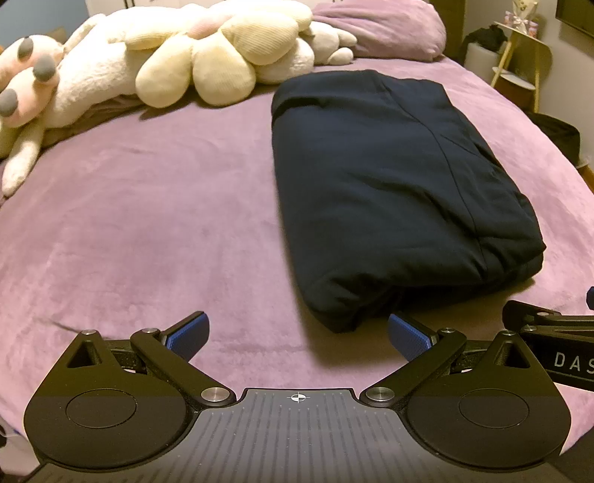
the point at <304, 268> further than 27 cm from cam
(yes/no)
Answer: No
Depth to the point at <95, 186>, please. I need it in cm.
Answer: 43.2 cm from the camera.
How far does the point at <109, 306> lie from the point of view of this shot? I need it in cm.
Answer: I'd say 26.1 cm.
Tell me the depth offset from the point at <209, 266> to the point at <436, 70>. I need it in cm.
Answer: Depth difference is 37.0 cm.
